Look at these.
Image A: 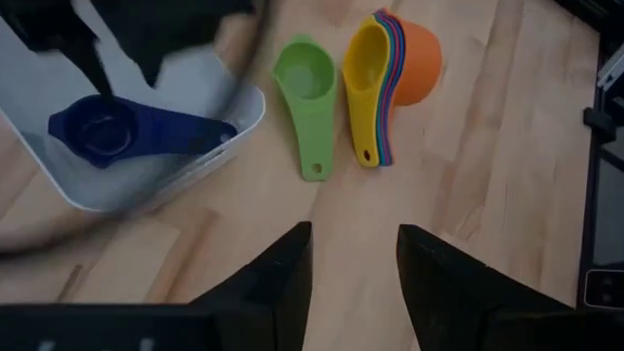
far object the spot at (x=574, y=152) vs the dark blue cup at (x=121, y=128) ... spot at (x=574, y=152)
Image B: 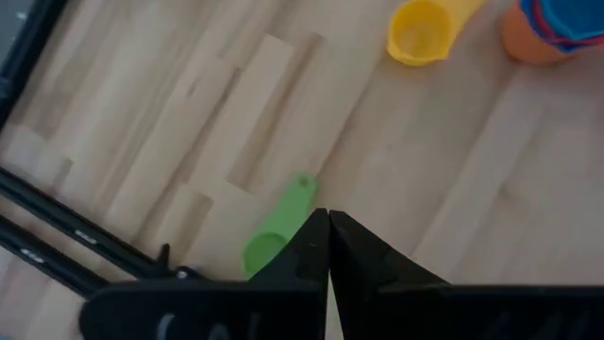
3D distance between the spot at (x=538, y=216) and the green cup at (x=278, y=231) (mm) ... 285
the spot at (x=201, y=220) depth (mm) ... 367
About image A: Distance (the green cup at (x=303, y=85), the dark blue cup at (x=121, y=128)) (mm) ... 162
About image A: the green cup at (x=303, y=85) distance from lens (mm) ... 342
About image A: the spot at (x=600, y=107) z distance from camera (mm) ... 489
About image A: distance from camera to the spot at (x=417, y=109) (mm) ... 391
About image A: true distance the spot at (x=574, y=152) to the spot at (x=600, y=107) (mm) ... 103
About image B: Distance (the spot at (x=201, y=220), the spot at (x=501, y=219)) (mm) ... 344
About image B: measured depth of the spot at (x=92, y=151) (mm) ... 381
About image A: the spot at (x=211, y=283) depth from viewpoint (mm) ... 284
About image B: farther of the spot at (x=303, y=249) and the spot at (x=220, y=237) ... spot at (x=220, y=237)
